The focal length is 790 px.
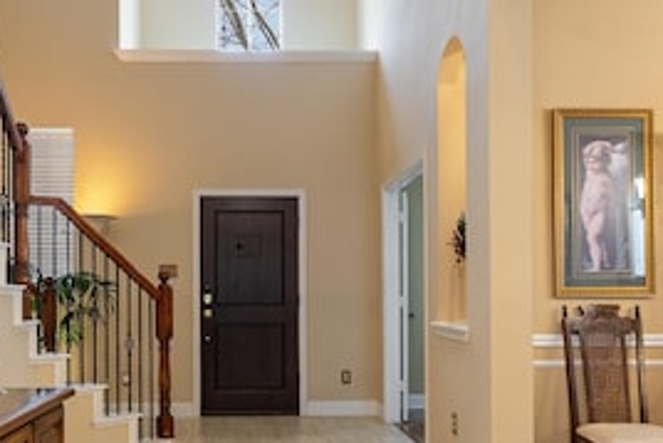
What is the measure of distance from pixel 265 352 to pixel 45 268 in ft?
7.22

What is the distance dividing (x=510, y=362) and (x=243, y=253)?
386 cm

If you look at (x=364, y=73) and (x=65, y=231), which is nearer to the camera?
(x=65, y=231)

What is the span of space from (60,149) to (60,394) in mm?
3925

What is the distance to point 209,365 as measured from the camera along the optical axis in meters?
7.24

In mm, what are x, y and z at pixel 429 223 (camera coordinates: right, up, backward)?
(630, -31, -5258)

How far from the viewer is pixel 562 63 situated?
4.65m

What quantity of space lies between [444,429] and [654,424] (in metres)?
1.20

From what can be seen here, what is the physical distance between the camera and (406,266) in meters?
7.34

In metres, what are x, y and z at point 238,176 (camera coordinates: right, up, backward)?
(-0.88, 0.40, -7.37)

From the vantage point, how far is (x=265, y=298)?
7354 millimetres

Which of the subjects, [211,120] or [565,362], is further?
[211,120]

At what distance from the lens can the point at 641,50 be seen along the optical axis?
4.67m

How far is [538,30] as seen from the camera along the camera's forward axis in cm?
467

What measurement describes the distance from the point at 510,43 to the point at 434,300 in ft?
6.19

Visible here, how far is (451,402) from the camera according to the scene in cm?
474

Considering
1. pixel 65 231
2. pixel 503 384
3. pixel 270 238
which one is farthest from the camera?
pixel 270 238

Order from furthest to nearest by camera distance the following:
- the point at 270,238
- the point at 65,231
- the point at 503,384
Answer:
1. the point at 270,238
2. the point at 65,231
3. the point at 503,384

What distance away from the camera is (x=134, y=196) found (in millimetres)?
7224

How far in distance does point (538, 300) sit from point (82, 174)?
4433 millimetres

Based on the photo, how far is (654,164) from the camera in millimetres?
4601

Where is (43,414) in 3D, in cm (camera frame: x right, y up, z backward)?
(-100, -67, -263)

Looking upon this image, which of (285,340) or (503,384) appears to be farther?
(285,340)
